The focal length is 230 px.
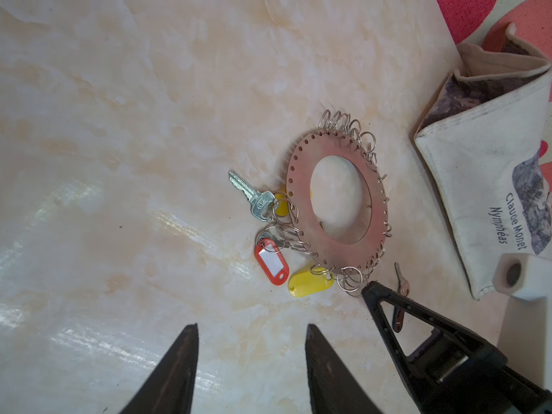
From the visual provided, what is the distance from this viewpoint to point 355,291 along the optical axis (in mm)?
292

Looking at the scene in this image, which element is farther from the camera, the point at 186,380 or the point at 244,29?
the point at 244,29

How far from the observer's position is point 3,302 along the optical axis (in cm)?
11.8

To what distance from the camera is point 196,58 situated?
0.173 m

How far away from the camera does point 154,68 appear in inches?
6.16

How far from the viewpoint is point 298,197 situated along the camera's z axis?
225 mm

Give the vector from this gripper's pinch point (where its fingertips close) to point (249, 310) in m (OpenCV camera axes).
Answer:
(-0.014, 0.038, 0.117)

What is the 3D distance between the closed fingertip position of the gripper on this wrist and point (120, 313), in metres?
0.115

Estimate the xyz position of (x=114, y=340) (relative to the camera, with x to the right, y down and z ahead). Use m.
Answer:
(-0.113, 0.087, 0.151)

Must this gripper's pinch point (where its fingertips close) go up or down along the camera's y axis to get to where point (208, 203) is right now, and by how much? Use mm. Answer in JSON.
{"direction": "up", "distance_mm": 52}

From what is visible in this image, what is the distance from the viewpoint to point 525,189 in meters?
0.363

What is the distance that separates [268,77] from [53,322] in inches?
9.25

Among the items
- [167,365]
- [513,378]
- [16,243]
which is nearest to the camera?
[167,365]

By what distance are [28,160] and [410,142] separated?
0.402 meters

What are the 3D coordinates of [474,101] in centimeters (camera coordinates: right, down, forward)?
(27.2, -13.7, 35.2)

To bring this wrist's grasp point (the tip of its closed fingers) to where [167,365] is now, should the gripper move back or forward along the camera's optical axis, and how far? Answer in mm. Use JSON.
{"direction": "back", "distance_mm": 26}

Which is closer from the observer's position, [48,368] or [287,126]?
[48,368]

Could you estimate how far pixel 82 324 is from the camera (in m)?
0.140

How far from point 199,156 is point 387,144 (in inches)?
9.73

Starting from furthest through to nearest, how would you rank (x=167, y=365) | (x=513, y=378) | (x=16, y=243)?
(x=513, y=378)
(x=16, y=243)
(x=167, y=365)

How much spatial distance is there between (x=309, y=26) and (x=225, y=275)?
240mm

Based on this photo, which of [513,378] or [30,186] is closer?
[30,186]

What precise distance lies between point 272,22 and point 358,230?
0.219 m

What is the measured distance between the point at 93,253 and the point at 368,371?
1.102ft

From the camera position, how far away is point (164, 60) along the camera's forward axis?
16.0 cm

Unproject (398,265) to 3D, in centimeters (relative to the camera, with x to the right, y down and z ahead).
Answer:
(16.4, 7.4, 33.9)

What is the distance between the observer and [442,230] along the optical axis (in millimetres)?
406
